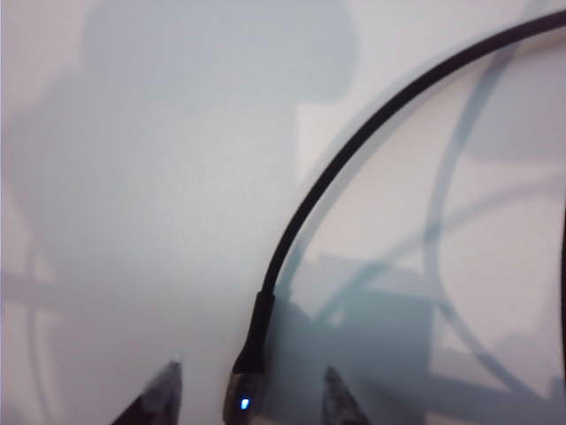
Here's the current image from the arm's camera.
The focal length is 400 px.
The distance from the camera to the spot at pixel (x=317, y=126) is one hundred thirteen millimetres.
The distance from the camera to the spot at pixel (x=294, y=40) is one hundred twelve millimetres.
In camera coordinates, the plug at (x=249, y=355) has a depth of one hundred seventeen millimetres.
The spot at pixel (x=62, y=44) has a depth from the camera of one hundred thirty-six millimetres.
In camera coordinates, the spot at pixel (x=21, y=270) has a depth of one hundred fifty-four millimetres.
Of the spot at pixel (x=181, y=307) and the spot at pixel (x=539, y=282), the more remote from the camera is the spot at pixel (x=181, y=307).
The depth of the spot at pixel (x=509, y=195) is one hundred one millimetres.
